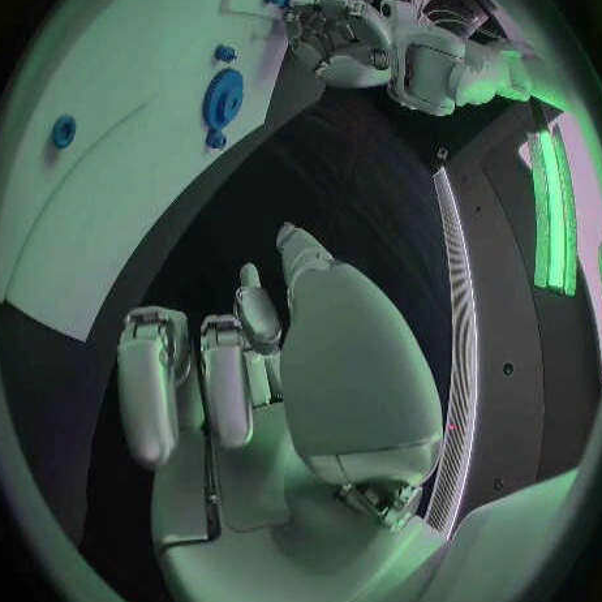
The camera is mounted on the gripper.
Query: What's the camera's distance to pixel (246, 106), in meters?
Result: 0.189
Query: dist pixel (351, 128) to pixel (162, 184), in meters?
Result: 1.510
Query: I want to know how far pixel (222, 160) is from the camera. Answer in meters.
Result: 0.247
Query: What's the camera-distance offset of pixel (185, 166) beyond pixel (184, 134), in meters?
Result: 0.032
